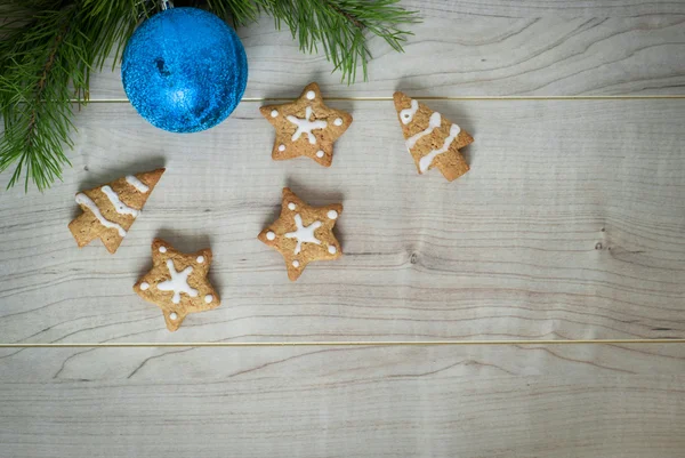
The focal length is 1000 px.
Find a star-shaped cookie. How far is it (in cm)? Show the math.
Location: (177, 283)
Edge pixels: (152, 242), (195, 311)
Apparent span = sqrt((195 - 152)^2 + (311 - 242)^2) = 81 px
Actual span ≈ 4.8 cm
Depth = focal length * actual span / apparent span = 1000 * 4.8 / 81 = 59.3 cm
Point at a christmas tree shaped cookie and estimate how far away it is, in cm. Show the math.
Location: (112, 209)
Edge pixels: (77, 240), (163, 169)
Apparent span = sqrt((163 - 77)^2 + (240 - 169)^2) = 112 px
Actual span ≈ 6.6 cm
Depth = focal length * actual span / apparent span = 1000 * 6.6 / 112 = 58.9 cm
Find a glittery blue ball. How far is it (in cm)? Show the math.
Location: (184, 70)
Edge pixels: (123, 51), (244, 88)
Apparent span = sqrt((244 - 123)^2 + (88 - 51)^2) = 127 px
Actual span ≈ 6.5 cm
Depth = focal length * actual span / apparent span = 1000 * 6.5 / 127 = 51.2 cm
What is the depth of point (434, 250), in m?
0.605
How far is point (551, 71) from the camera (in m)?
0.604
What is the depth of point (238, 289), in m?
0.601
